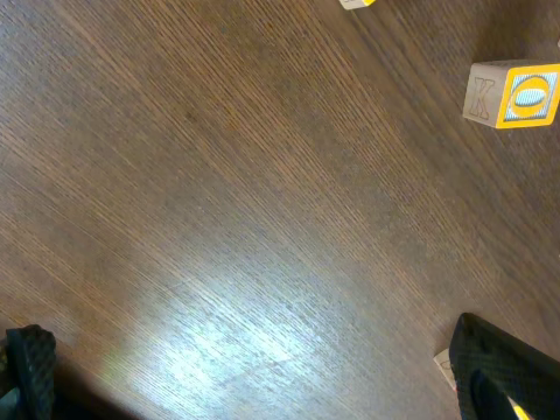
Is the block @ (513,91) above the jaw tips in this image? Yes.
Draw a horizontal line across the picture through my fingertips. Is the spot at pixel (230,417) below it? Yes.
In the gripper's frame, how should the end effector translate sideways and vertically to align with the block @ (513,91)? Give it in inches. Go 5.4 inches to the right and 1.7 inches up.
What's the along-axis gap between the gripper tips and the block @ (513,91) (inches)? Approx. 4.9 inches.
